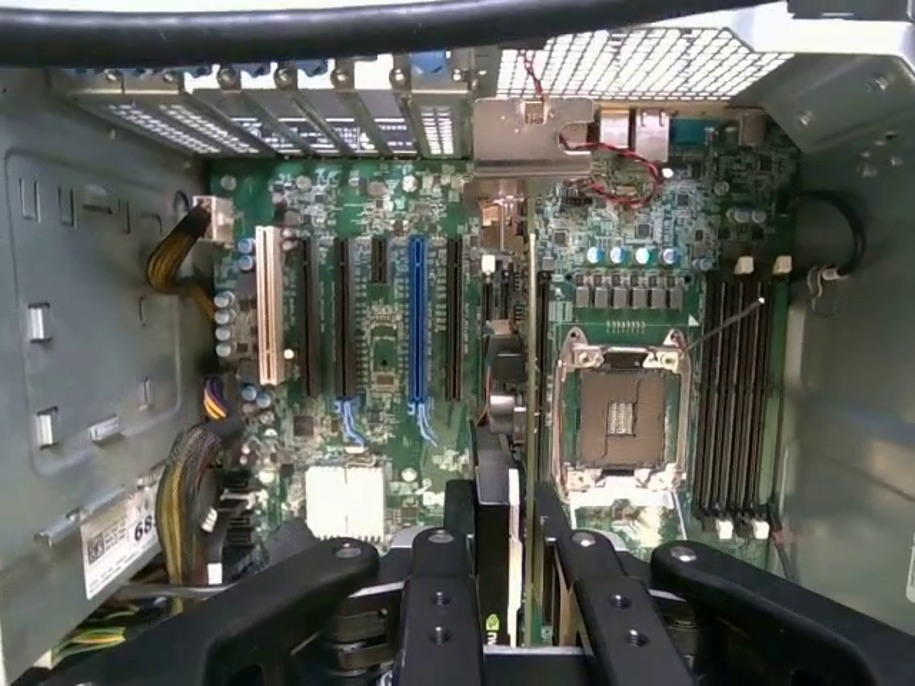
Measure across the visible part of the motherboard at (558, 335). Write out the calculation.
True size ≈ 31.8 cm
Endpoints: (216, 323), (783, 343)
Apparent size = sqrt((783 - 216)^2 + (343 - 323)^2) = 567 px
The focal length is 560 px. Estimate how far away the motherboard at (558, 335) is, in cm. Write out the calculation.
Depth = focal length * true size / apparent size = 560 * 31.8 / 567 = 31.4 cm
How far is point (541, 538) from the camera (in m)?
0.122
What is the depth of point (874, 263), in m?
0.249
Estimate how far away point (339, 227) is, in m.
0.312
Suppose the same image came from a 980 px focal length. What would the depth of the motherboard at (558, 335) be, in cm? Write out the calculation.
Depth = focal length * true size / apparent size = 980 * 31.8 / 567 = 55.0 cm
